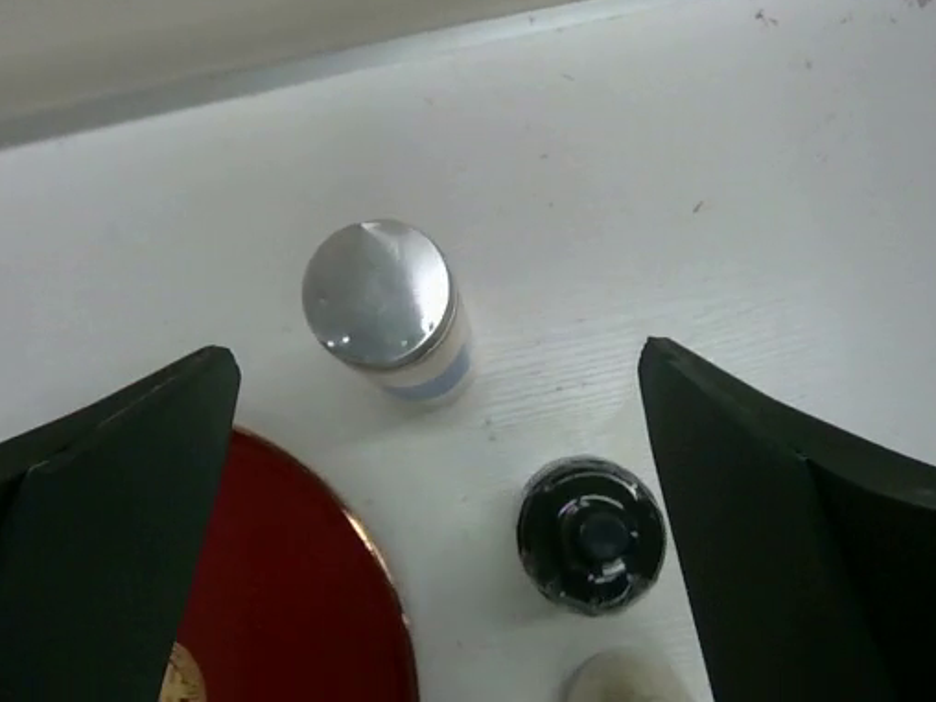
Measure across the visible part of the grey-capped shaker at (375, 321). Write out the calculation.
Real span ~ 5.4 cm
Edge pixels: (320, 341), (457, 293)
Span in the image = sqrt((457 - 320)**2 + (341 - 293)**2) = 145 px
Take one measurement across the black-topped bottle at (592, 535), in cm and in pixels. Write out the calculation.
Real span ~ 5.8 cm
Edge pixels: (592, 457), (592, 614)
Span in the image = 614 - 457 = 157 px
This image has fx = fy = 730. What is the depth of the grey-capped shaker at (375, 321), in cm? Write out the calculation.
Depth = focal length * real span / span in the image = 730 * 5.4 / 145 = 27.2 cm
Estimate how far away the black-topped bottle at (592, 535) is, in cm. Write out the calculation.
Depth = focal length * real span / span in the image = 730 * 5.8 / 157 = 27.0 cm
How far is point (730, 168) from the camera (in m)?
0.43
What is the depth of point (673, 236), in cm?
42.4
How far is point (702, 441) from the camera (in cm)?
11.1
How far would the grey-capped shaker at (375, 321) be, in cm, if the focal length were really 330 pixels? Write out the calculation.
Depth = focal length * real span / span in the image = 330 * 5.4 / 145 = 12.3 cm
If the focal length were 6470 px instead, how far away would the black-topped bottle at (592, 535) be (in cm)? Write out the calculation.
Depth = focal length * real span / span in the image = 6470 * 5.8 / 157 = 239.0 cm
